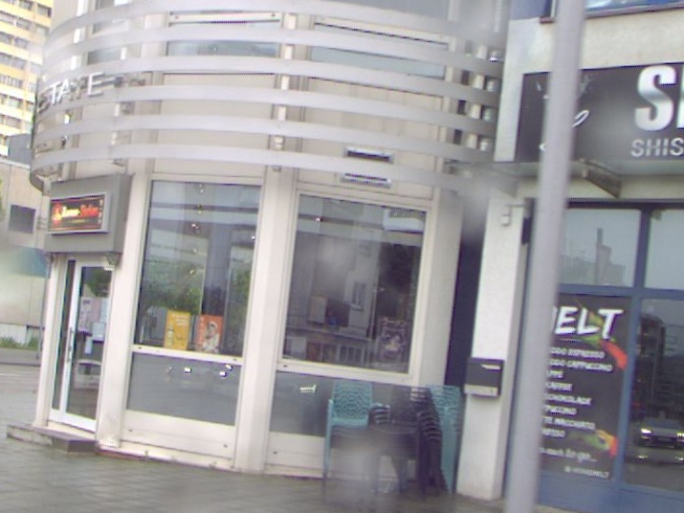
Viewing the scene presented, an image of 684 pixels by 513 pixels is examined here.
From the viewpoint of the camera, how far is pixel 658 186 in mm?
10510

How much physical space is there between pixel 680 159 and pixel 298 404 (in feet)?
15.5

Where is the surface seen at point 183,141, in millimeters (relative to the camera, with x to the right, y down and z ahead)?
(-1873, -1293, 12184)

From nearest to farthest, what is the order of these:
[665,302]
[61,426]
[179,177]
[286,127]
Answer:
[665,302] < [286,127] < [179,177] < [61,426]

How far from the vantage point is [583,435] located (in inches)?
420

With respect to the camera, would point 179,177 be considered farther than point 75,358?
No

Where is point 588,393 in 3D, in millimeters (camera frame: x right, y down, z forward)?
(2463, 1350, 10721)

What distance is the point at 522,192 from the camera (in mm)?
11248

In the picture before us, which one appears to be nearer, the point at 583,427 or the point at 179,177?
the point at 583,427

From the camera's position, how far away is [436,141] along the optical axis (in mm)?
12136

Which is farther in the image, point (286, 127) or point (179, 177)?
point (179, 177)

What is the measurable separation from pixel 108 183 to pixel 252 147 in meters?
1.89

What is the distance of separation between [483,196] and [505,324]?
1508 mm

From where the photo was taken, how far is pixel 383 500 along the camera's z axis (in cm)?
1130

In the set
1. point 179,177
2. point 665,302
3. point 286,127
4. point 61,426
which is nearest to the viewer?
point 665,302

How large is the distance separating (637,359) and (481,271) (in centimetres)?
247

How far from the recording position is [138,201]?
12.2 metres

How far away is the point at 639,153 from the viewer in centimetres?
1049

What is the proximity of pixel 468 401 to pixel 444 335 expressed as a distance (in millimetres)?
1066

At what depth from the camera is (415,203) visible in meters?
12.1

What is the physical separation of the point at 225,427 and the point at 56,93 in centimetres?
490

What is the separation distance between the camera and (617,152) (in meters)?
10.6

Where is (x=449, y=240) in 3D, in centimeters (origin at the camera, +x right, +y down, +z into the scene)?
(120, -16, 1206)
